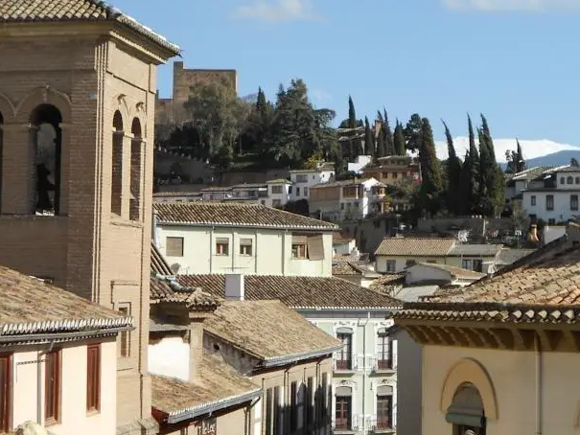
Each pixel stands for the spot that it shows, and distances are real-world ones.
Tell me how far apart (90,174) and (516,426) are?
291 inches

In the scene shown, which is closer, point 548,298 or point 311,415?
point 548,298

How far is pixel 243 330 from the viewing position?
36.4 m

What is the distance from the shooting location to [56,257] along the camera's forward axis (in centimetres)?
2244

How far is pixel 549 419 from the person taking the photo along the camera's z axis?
18.6 metres

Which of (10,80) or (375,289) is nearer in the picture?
(10,80)

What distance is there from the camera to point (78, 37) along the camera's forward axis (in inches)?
879

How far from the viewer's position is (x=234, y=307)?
38.9 meters

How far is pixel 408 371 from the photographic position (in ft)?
108

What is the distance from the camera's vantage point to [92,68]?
22.3 m

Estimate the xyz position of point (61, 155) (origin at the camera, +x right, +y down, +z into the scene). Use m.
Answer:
(-3.37, -0.91, 22.72)

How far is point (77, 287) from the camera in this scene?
22.2 m

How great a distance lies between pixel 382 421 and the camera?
55159 millimetres

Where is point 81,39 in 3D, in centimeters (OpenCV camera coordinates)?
(-302, -258, 2233)

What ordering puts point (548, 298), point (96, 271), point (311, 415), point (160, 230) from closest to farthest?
1. point (548, 298)
2. point (96, 271)
3. point (311, 415)
4. point (160, 230)

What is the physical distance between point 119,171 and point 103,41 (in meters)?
2.17

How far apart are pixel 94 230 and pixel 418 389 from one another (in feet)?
38.0

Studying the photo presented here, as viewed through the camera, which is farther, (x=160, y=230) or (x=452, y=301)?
(x=160, y=230)

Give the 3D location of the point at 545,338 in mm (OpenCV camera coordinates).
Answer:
(3039, 1440, 18324)

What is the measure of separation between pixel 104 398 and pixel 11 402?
3.54 meters

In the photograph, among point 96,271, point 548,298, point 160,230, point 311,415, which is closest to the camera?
point 548,298

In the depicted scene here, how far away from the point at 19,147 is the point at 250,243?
3637 cm

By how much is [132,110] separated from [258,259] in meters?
35.5
